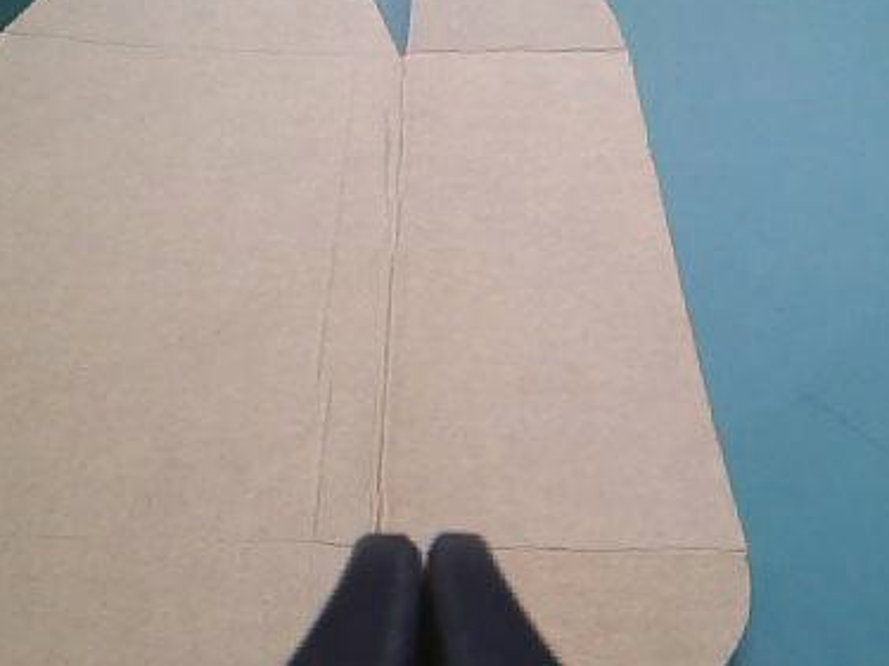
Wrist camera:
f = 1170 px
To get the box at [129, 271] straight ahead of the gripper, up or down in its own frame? Down.
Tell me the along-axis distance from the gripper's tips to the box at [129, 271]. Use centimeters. About 23.4 cm.
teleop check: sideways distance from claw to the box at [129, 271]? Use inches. 3.4 in left.
